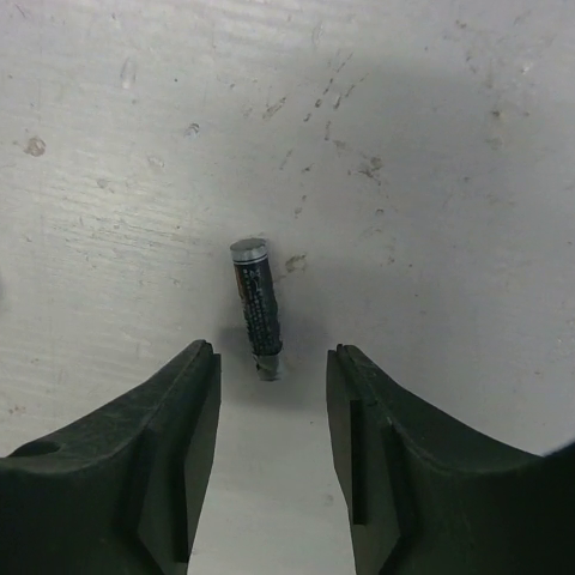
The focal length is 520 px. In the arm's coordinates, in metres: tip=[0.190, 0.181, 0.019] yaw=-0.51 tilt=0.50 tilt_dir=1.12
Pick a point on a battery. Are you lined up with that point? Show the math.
Battery: pixel (249, 252)
Going straight down, the gripper lands at: (272, 342)
Gap right in the image ≈ -0.006 m
Gap up in the image ≈ 0.027 m
Image right, in the arm's axes = (cos(yaw), sin(yaw)) = (cos(-0.51), sin(-0.51)) = (0.873, -0.488)
Image up, in the arm's axes = (-sin(yaw), cos(yaw)) = (0.488, 0.873)
Move = gap right * image right + gap up * image up = -0.006 * (0.873, -0.488) + 0.027 * (0.488, 0.873) = (0.008, 0.026) m
Goal = tip + move = (0.190, 0.181) + (0.008, 0.026) = (0.198, 0.207) m
Length of the move = sqrt(0.008^2 + 0.026^2) = 0.027 m
Lined up (within 0.02 m)? 0.027 >= 0.02, so no
